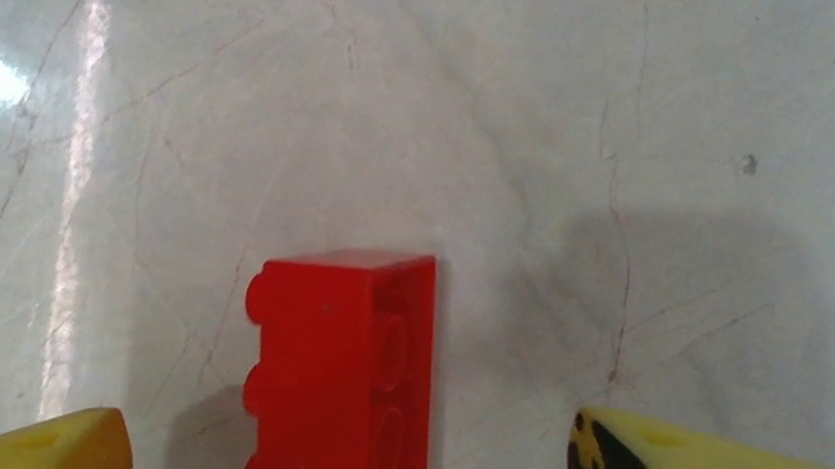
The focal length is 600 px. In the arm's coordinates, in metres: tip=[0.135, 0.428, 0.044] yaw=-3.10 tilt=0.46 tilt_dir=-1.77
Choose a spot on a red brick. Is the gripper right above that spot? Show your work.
Red brick: pixel (339, 419)
Spot straight below the gripper: (349, 440)
Gap right in the image ≈ -0.002 m
Gap up in the image ≈ 0.004 m
Image right, in the arm's axes = (cos(yaw), sin(yaw)) = (cos(-3.10), sin(-3.10)) = (-0.999, -0.042)
Image up, in the arm's axes = (-sin(yaw), cos(yaw)) = (0.042, -0.999)
Move = gap right × image right + gap up × image up = -0.002 × (-0.999, -0.042) + 0.004 × (0.042, -0.999) = (0.002, -0.004) m
New position = tip + move = (0.135, 0.428) + (0.002, -0.004) = (0.137, 0.424) m
Distance to move = √(0.002² + (-0.004)²) = 0.004 m
Lined up (within 0.02 m)? 0.004 < 0.02, so yes
